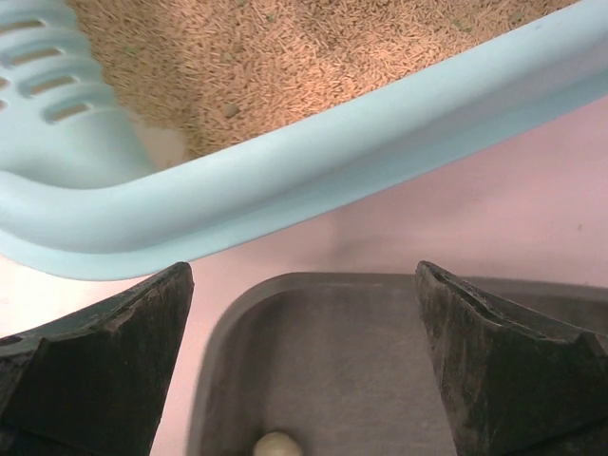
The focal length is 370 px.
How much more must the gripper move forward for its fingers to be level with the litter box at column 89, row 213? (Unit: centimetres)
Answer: 1.5 centimetres.
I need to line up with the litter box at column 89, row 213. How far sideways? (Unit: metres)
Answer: Roughly 0.083 metres left.
